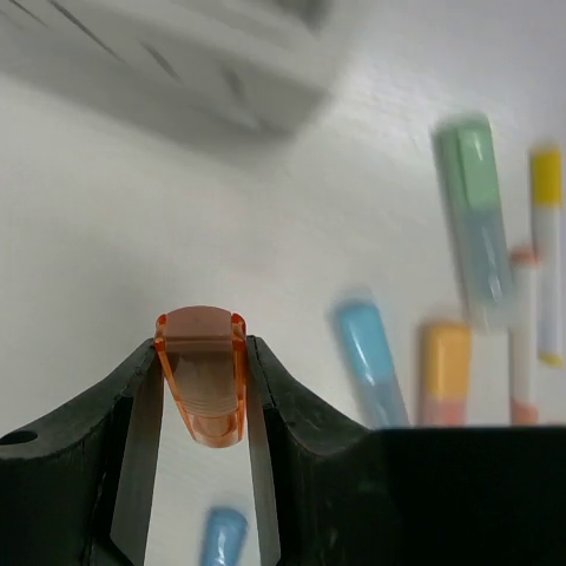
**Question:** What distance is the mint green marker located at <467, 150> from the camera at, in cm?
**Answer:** 24.1 cm, roughly.

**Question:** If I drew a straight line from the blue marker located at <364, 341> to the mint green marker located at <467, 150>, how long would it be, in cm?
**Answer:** 11.5 cm

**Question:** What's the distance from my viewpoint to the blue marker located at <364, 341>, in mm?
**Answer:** About 267 mm.

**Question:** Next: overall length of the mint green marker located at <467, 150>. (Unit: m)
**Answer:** It's 0.120 m long.

